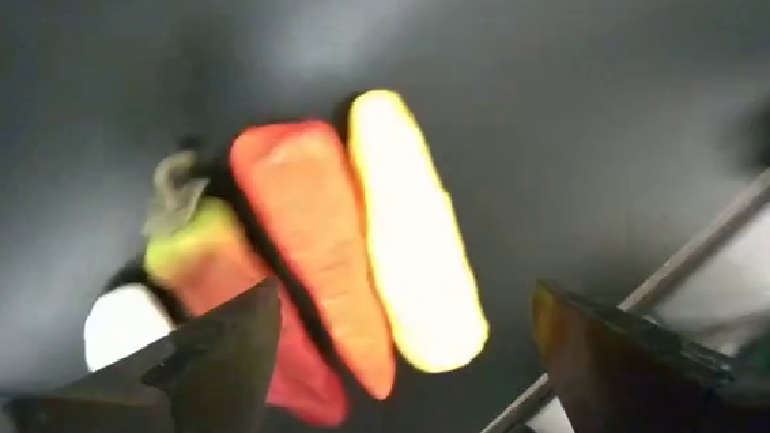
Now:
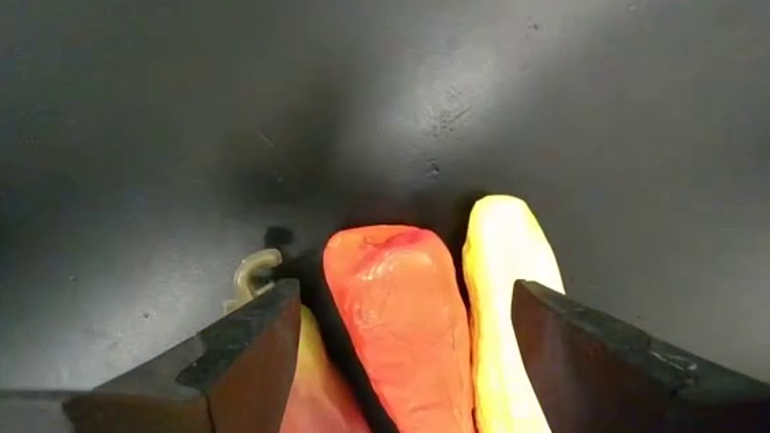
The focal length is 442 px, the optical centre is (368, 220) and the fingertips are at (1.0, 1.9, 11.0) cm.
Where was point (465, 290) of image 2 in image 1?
[351, 169]
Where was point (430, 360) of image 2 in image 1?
[326, 224]
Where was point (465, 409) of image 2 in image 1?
[362, 266]
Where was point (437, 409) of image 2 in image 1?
[338, 267]
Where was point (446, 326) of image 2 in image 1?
[336, 196]
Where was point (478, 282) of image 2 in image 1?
[359, 162]
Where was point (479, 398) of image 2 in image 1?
[370, 257]
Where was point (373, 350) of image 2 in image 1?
[279, 219]
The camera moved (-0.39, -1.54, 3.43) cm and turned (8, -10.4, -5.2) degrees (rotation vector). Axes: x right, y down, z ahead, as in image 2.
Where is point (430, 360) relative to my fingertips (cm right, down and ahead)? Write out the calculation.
Same point in image 1: (326, 224)
Lens distortion: small
Corrected for the turn = (326, 224) rotated by (-8, 10.4, 5.2) degrees = (403, 286)
Disparity in y = 286 - 360 = -74 px
Pixels from centre = 286 - 220 = 66 px
Depth = (focal length · move down - pixels from centre · move ahead) / disparity = (442 · (-1.54) - 66 · 3.43) / (-74) = (-680.68 - 226.38) / (-74) = -907.06 / (-74) = 12.3 cm
Right of the camera = (x - centre x) · depth / focal length = (430 - 368) · 12.3 / 442 = 1.7 cm
Down from the camera = (y - centre y) · depth / focal length = (360 - 220) · 12.3 / 442 = 3.9 cm
Offset = (right, down, depth) - fingertips = (1.7, 3.9, 12.3) - (1.0, 1.9, 11.0) = (0.7, 2.0, 1.3) cm
Between the fingers? no
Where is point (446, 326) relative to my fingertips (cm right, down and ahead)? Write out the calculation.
Same point in image 1: (336, 196)
Lens distortion: small
Corrected for the turn = (336, 196) rotated by (-8, 10.4, 5.2) degrees = (416, 259)
Disparity in y = 259 - 326 = -67 px
Pixels from centre = 259 - 220 = 39 px
Depth = (focal length · move down - pixels from centre · move ahead) / disparity = (442 · (-1.54) - 39 · 3.43) / (-67) = (-680.68 - 133.77) / (-67) = -814.45 / (-67) = 12.2 cm
Right of the camera = (x - centre x) · depth / focal length = (446 - 368) · 12.2 / 442 = 2.2 cm
Down from the camera = (y - centre y) · depth / focal length = (326 - 220) · 12.2 / 442 = 2.9 cm
Offset = (right, down, depth) - fingertips = (2.2, 2.9, 12.2) - (1.0, 1.9, 11.0) = (1.2, 1.0, 1.2) cm
Between the fingers? maybe
